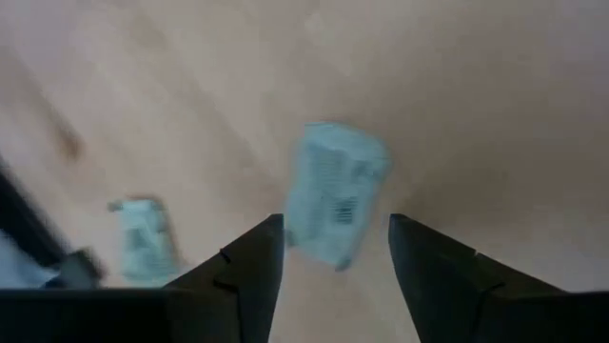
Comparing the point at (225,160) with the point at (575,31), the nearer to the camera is the point at (575,31).
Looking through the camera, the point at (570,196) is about 3.5 in away.
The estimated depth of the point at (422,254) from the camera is 3.2 in.
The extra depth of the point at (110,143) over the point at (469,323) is 4.3 in.
